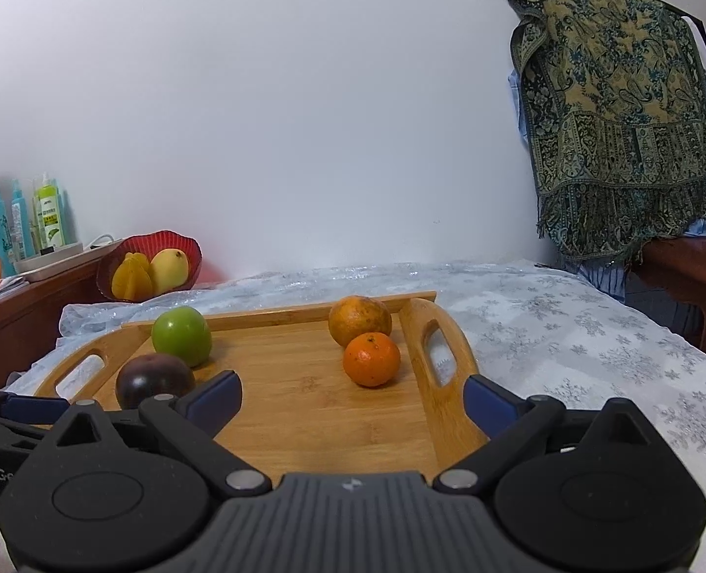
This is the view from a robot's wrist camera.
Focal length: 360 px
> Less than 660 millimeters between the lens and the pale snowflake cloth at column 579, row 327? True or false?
True.
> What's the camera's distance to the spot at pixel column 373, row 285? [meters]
0.539 meters.
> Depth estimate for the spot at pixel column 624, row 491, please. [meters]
0.043 meters.
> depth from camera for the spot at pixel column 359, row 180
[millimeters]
718 millimeters.
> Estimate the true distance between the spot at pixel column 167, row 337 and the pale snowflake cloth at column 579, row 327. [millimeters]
403 millimeters.
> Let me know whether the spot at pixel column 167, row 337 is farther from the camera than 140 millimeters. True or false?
True.
